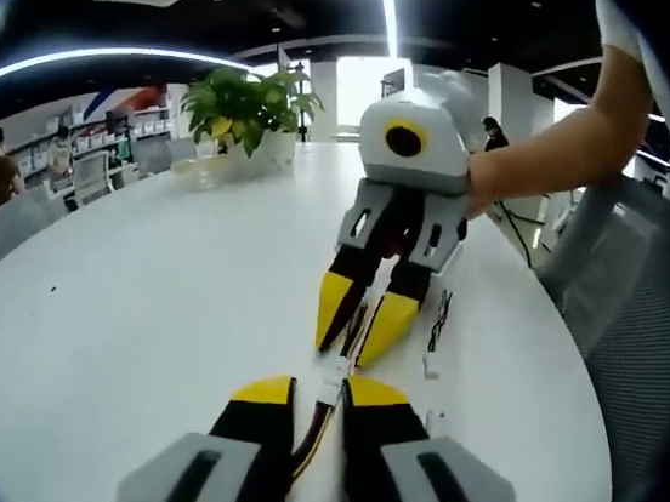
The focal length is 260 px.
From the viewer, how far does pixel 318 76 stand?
495.4 centimetres

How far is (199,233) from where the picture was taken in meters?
0.330

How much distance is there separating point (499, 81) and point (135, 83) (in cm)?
764.0

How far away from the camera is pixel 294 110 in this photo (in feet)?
2.028

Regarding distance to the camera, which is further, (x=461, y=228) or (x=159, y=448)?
(x=461, y=228)

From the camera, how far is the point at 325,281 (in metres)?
0.166

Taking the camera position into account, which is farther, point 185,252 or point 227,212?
point 227,212

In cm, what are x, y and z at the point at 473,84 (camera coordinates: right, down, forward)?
(302.5, -358.9, 402.6)

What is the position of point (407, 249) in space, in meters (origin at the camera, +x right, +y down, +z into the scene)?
(0.048, -0.001, 0.166)

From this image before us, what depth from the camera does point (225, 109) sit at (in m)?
0.515

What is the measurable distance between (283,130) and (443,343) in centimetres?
65.3

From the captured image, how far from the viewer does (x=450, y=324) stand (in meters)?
0.184

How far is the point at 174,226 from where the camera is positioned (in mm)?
359

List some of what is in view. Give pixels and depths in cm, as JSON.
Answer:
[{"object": "potted green plant", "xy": [249, 109], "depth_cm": 53.8}, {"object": "round white table", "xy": [119, 321], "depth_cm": 16.3}]

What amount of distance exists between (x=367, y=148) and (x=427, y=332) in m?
0.141

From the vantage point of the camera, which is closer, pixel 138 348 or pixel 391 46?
pixel 138 348

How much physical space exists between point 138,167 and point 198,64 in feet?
13.864

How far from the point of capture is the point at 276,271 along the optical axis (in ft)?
0.815
